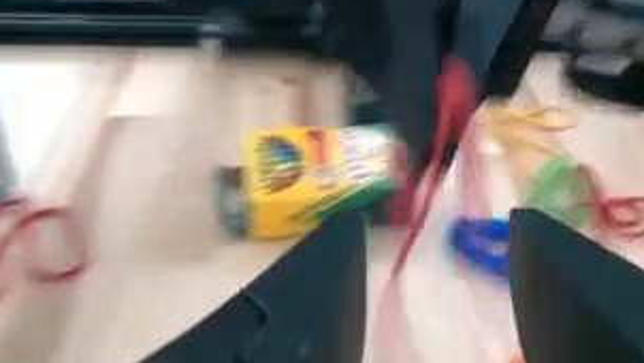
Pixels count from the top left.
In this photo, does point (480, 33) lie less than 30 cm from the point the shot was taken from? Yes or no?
Yes.
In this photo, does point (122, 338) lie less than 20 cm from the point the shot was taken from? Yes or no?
No.
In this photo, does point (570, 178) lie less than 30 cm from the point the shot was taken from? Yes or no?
No.
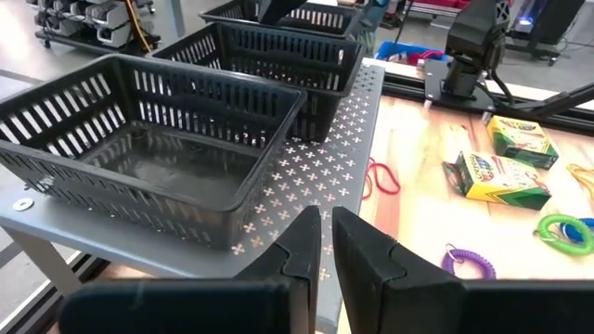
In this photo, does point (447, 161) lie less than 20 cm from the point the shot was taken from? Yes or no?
No.
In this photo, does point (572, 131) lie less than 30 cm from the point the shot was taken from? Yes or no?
No.
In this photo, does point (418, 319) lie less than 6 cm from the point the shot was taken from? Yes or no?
Yes.
